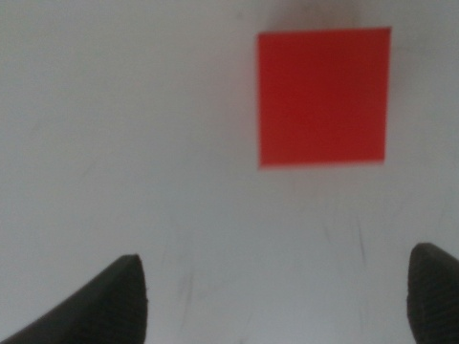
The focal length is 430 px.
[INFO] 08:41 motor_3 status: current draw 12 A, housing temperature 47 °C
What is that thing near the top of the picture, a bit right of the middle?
It looks like a plain red block with a square face.
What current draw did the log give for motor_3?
12 A
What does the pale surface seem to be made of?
Something smooth and slightly shiny, hard to say what
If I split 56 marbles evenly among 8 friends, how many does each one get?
Each friend gets 7 marbles.
how wide would u say the cube seen at (324, 96) is
No need to be exact. Use a full sentence.
To fit around the cube seen at (324, 96), the fingers should spread 5 centimetres.
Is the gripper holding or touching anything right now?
Nothing that I can see
